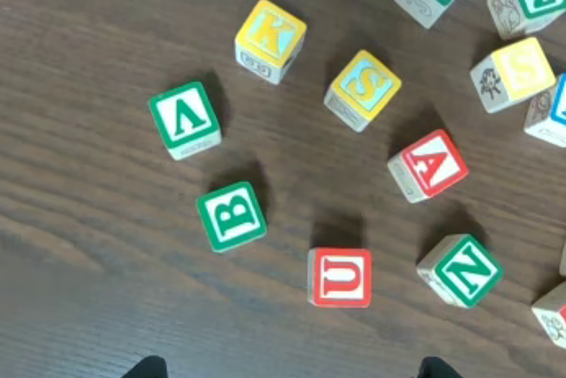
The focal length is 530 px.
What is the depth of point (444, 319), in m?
0.312
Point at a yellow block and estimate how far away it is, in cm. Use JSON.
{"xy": [368, 84], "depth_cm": 29.2}
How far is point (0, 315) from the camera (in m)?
0.293
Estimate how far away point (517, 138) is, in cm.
32.8
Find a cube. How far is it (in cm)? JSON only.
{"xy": [270, 38], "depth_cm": 29.1}
